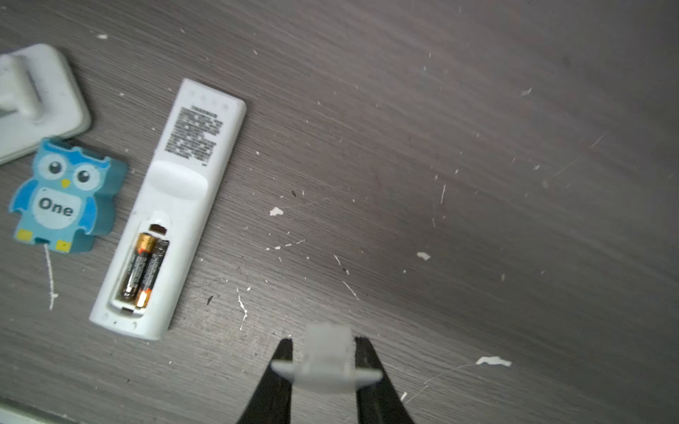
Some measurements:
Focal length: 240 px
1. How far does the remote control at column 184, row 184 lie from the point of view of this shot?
17.5 centimetres
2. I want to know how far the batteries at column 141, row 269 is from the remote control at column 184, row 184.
6.4 centimetres
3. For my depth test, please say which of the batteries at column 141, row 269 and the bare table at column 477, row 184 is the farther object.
The bare table
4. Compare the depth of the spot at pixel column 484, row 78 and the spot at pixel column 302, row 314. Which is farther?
The spot at pixel column 484, row 78
